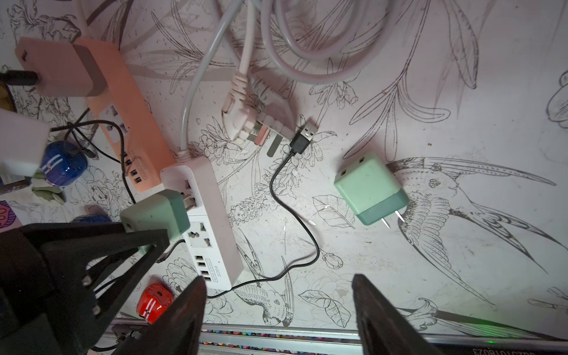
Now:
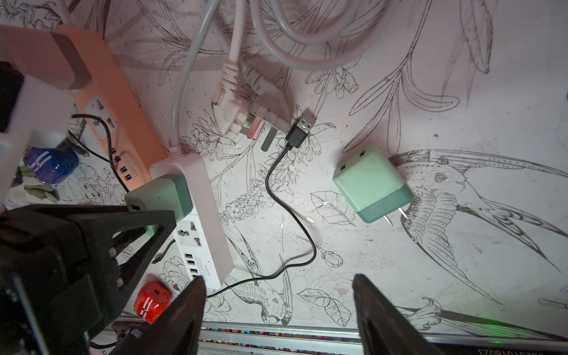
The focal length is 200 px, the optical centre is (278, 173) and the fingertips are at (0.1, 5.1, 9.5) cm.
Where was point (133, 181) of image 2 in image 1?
[143, 184]
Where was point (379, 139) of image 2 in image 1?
[377, 146]
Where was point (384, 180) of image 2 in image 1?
[382, 184]
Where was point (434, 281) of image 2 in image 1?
[429, 282]
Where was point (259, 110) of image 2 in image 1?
[266, 118]
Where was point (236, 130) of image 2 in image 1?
[243, 136]
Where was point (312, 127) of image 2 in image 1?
[314, 135]
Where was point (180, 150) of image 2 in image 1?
[188, 154]
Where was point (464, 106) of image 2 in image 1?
[455, 117]
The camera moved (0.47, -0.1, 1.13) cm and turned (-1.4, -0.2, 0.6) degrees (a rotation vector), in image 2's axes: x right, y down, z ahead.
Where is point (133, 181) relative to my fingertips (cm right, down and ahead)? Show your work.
Same point in image 1: (143, 184)
Lens distortion: small
Corrected for the turn = (143, 184) rotated by (1.4, 0.2, -0.6) degrees = (144, 180)
Shift in x = 144 − 133 = 11 px
Pixels from centre = 144 − 278 = -134 px
Depth = (focal length × move right − pixels from centre × move ahead) ÷ shift = (200 × 0.47 − (-134) × 1.13) ÷ 11 = (94 − (-151.42)) ÷ 11 = 245.42 ÷ 11 = 22.3 cm
Right of the camera = (x − centre x) × depth ÷ focal length = (133 − 278) × 22.3 ÷ 200 = -16.2 cm
Down from the camera = (y − centre y) × depth ÷ focal length = (181 − 173) × 22.3 ÷ 200 = 0.9 cm
From the fingertips = (right, down, depth) − fingertips = (-16.2, 0.9, 22.3) − (0.1, 5.1, 9.5) = (-16.3, -4.2, 12.8) cm
If I closed now, would that point be between the fingertips? no
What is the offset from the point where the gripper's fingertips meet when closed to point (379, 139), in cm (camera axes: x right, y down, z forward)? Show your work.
Same point in image 1: (377, 146)
Lens distortion: small
Corrected for the turn = (377, 146) rotated by (1.4, 0.2, -0.6) degrees = (378, 140)
Shift in x = 378 − 379 = -1 px, too small to triangulate
Estimated depth ≈ 16.1 cm
Right of the camera = (x − centre x) × depth ÷ focal length = (379 − 278) × 16.1 ÷ 200 = 8.1 cm
Down from the camera = (y − centre y) × depth ÷ focal length = (139 − 173) × 16.1 ÷ 200 = -2.7 cm
From the fingertips = (right, down, depth) − fingertips = (8.1, -2.7, 16.1) − (0.1, 5.1, 9.5) = (8.0, -7.8, 6.6) cm
If I closed now, would that point be between the fingertips? no
